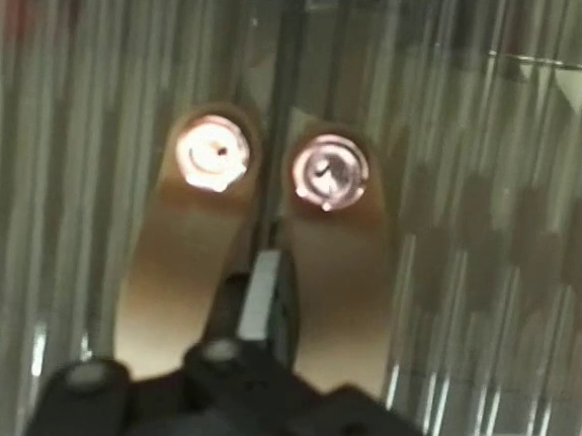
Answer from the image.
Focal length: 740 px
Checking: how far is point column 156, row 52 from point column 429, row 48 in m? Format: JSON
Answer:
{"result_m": 0.060}
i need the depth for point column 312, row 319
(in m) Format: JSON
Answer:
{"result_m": 0.151}
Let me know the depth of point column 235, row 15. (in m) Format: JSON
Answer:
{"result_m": 0.162}
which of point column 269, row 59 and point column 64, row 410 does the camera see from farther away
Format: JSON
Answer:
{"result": "point column 269, row 59"}
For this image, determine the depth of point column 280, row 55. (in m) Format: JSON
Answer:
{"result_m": 0.163}
